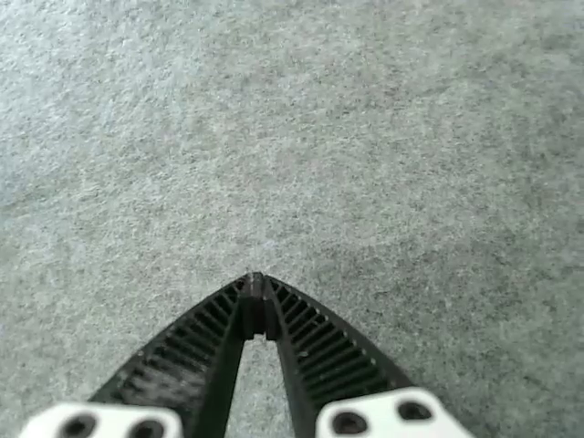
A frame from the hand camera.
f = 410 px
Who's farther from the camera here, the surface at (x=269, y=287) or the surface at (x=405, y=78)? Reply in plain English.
When the surface at (x=269, y=287) and the surface at (x=405, y=78) are compared by camera distance, the farther is the surface at (x=405, y=78).
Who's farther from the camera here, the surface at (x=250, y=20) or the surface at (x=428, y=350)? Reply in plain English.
When the surface at (x=250, y=20) and the surface at (x=428, y=350) are compared by camera distance, the farther is the surface at (x=250, y=20).
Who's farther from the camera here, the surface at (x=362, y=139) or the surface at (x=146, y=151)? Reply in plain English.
When the surface at (x=362, y=139) and the surface at (x=146, y=151) are compared by camera distance, the farther is the surface at (x=146, y=151).
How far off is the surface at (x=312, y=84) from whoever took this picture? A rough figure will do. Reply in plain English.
From the viewpoint of this photo, the surface at (x=312, y=84) is 194 mm away.
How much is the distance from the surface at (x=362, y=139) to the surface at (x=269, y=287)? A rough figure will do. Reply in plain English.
The vector from the surface at (x=362, y=139) to the surface at (x=269, y=287) has a length of 87 mm.
